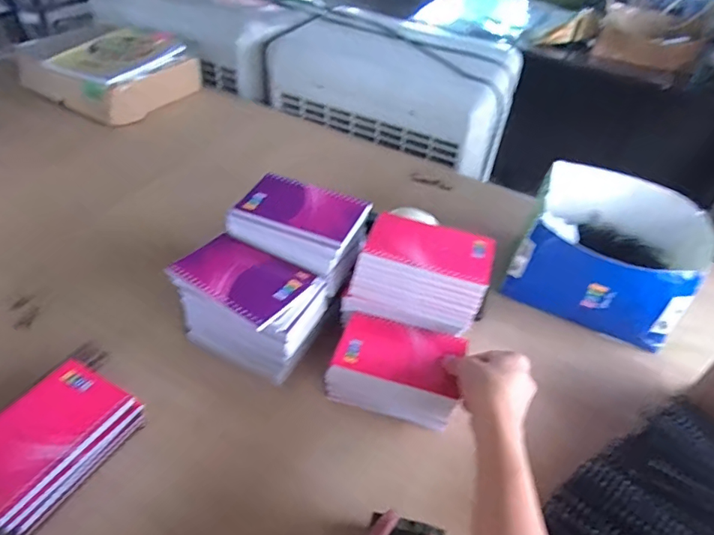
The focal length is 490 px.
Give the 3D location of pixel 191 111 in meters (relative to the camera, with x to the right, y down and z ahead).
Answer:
(-0.349, -0.331, 1.056)

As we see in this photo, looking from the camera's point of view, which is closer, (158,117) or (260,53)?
(158,117)

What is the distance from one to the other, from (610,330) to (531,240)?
167 mm

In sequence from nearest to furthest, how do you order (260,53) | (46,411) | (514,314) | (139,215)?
1. (46,411)
2. (514,314)
3. (139,215)
4. (260,53)

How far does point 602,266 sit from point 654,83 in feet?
6.589

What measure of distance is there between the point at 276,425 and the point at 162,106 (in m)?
0.800

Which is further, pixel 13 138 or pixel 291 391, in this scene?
pixel 13 138

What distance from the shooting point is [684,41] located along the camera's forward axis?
198.2 cm

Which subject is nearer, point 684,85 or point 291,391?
point 291,391

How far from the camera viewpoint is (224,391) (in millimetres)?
534

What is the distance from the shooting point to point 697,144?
2.184 meters

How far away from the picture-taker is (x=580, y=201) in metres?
0.731

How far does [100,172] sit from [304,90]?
461 millimetres

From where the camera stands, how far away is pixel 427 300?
0.501 meters

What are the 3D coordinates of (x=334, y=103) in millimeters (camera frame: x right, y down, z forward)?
(-49, -362, 1088)

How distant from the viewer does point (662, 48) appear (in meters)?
2.044

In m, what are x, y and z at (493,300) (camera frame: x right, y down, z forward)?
(0.196, 0.048, 0.695)

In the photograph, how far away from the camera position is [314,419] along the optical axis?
53.7cm

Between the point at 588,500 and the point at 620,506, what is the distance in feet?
0.088

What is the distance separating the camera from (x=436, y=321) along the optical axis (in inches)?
20.19

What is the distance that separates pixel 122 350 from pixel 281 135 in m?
0.591

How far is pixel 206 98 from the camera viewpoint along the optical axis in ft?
3.681

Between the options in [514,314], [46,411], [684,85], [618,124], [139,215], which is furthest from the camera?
[618,124]
